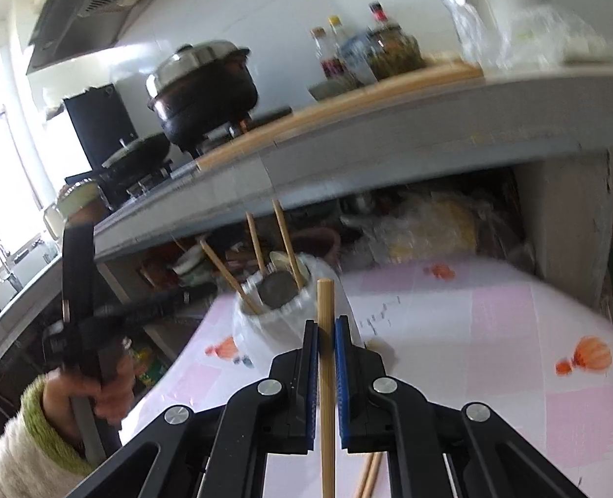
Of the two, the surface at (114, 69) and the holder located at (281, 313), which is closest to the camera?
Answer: Closer: the holder located at (281, 313)
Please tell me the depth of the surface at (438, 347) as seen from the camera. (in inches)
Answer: 14.2 inches.
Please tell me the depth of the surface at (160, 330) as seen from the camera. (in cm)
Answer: Close to 115.1 centimetres.
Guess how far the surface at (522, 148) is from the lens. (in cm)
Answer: Approximately 29.4 centimetres.
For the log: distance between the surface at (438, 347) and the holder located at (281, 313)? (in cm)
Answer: It's about 22.1 centimetres.
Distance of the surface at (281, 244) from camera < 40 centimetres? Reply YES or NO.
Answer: NO
